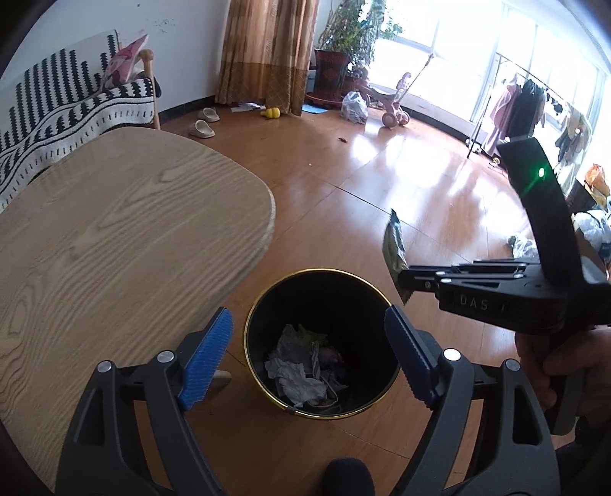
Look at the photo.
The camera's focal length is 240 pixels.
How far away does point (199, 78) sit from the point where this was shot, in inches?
58.5 in
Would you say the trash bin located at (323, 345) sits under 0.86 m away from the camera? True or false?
True
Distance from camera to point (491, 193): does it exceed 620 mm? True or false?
True
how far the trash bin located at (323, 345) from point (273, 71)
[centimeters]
188.9 cm
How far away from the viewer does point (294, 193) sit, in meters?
0.966 m
